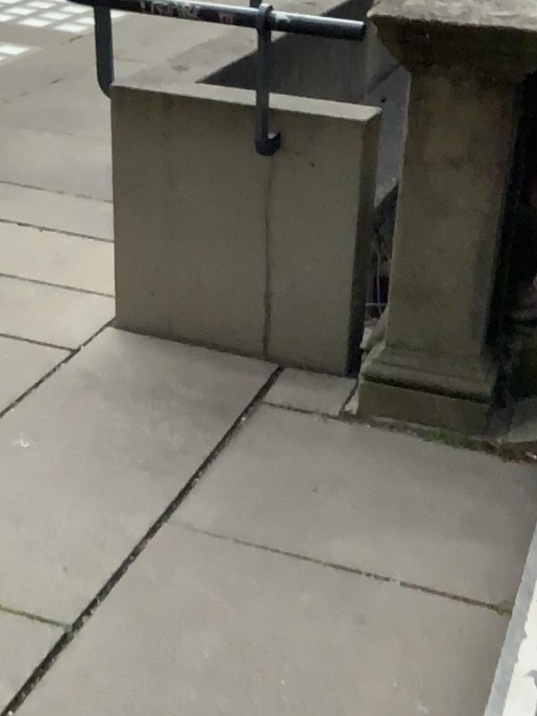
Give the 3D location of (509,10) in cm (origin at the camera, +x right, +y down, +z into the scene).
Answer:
(57, -82, 272)

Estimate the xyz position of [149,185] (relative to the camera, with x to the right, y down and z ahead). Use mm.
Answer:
(-356, -515, 3468)

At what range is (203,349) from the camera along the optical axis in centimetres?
359

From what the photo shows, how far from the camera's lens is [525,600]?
7.89ft

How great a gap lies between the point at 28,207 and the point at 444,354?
81.7 inches

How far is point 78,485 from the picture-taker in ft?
9.54

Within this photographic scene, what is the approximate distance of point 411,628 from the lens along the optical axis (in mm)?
2495

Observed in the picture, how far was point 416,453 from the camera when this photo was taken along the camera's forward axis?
10.3 ft

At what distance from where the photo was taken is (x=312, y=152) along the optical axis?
3.20 metres

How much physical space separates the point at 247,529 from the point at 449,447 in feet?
2.25

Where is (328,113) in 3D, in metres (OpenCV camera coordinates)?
(0.16, -0.66, 3.14)

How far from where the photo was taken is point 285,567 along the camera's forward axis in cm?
267

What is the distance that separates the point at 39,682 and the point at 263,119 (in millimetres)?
1646

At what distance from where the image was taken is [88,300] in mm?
3847

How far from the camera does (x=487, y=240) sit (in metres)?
3.00
